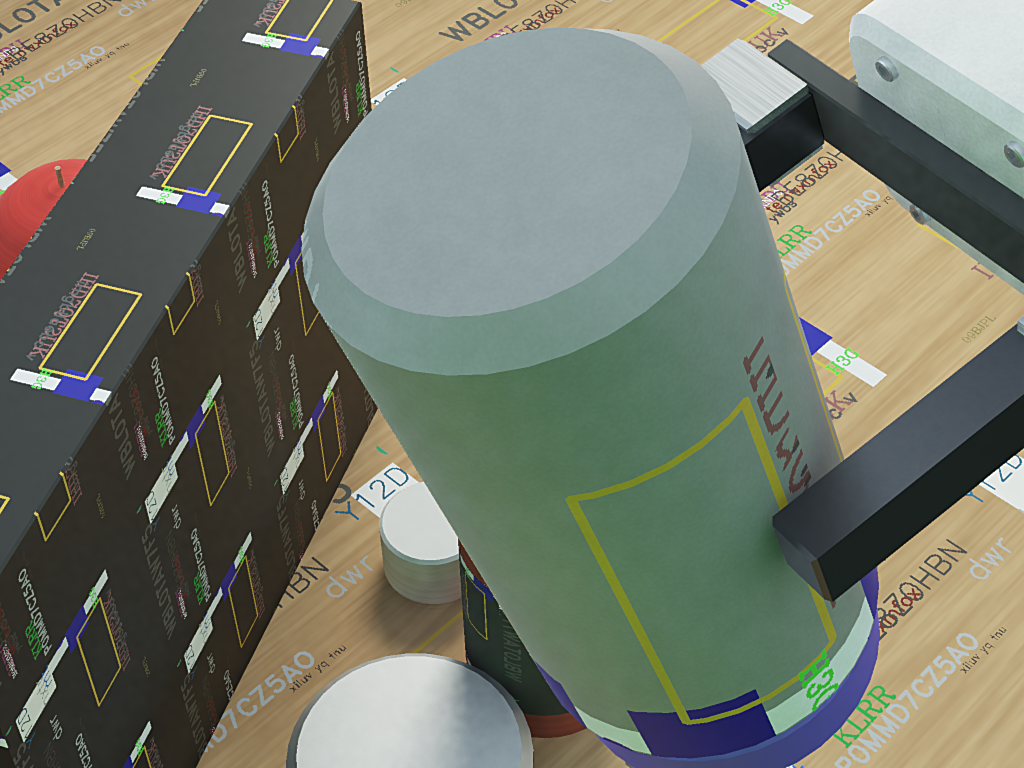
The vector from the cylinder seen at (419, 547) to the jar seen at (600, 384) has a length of 45.6 centimetres.
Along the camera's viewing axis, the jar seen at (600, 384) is 28.1 centimetres out.
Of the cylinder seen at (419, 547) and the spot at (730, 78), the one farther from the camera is the cylinder seen at (419, 547).
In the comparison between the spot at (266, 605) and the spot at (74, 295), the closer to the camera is the spot at (74, 295).
